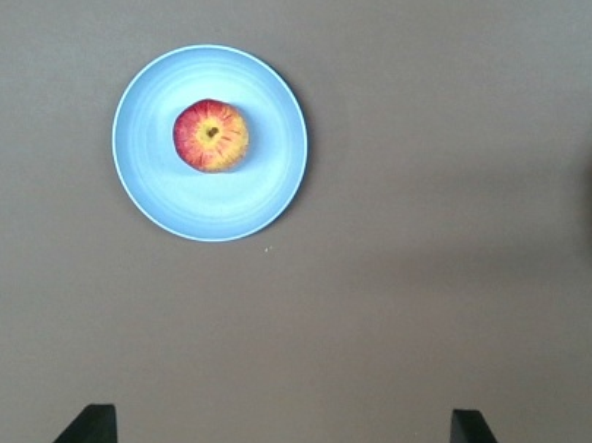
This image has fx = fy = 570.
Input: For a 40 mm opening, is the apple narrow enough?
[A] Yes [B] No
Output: [B]
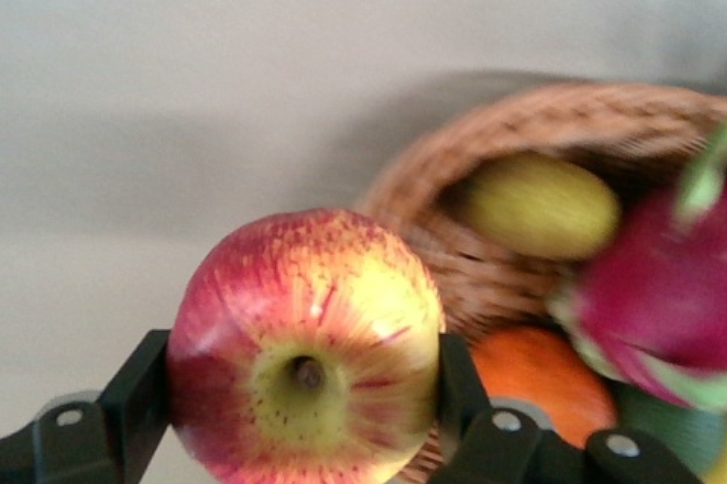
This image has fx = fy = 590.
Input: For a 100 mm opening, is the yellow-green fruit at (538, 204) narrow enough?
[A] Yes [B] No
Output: [A]
